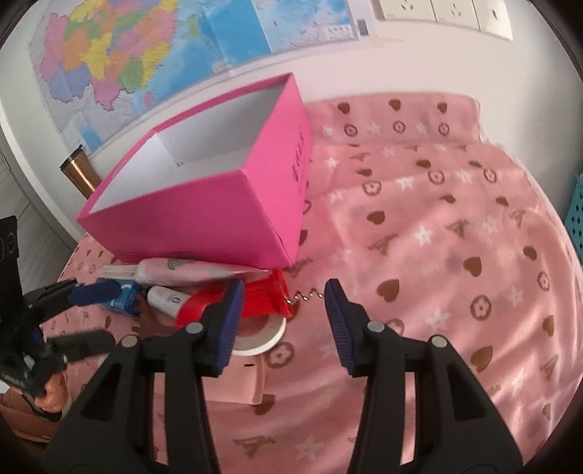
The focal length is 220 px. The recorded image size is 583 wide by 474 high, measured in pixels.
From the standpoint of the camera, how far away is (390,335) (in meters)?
0.072

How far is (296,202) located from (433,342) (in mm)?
169

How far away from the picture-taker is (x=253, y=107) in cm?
30.8

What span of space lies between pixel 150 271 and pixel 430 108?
1.394 ft

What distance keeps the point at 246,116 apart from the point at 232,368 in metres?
0.336

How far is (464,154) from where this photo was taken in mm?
215

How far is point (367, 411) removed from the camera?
44 millimetres

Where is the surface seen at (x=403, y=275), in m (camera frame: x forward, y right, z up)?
(0.156, 0.094, -0.035)

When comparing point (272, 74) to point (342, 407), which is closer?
point (342, 407)

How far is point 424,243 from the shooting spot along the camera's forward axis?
0.165 m

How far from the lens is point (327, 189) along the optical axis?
0.244 meters

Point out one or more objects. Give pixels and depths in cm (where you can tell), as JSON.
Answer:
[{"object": "pink tube", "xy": [190, 272], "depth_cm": 18.3}, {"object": "patterned cloth", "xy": [455, 237], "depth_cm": 15.6}, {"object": "open pink box", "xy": [204, 218], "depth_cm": 15.4}, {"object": "copper tumbler", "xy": [78, 171]}, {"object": "red corkscrew", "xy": [262, 297], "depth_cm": 14.6}]

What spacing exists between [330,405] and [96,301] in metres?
0.208

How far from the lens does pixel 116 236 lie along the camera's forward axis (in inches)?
8.35

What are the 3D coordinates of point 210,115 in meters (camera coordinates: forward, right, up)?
(0.327, -0.120, 0.190)

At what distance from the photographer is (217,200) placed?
0.137 meters

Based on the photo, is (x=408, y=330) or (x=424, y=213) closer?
(x=408, y=330)

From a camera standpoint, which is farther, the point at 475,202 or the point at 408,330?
the point at 475,202
